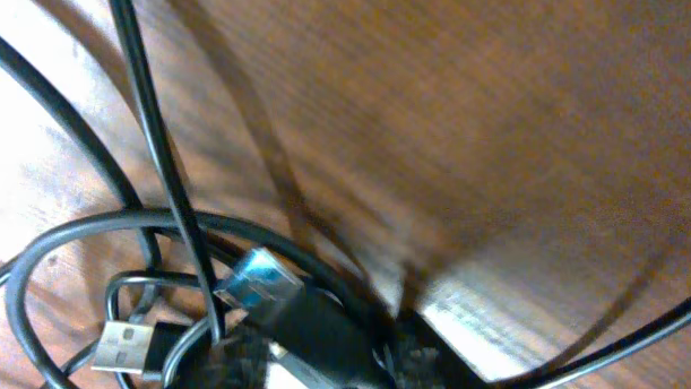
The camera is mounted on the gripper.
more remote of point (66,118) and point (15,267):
point (15,267)
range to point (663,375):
9.4 cm
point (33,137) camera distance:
8.1 cm
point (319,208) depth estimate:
8.1 cm
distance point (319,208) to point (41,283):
9.1 cm
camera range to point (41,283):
10.7 cm
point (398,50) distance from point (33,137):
8.2 cm
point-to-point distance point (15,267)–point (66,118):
5.1 cm
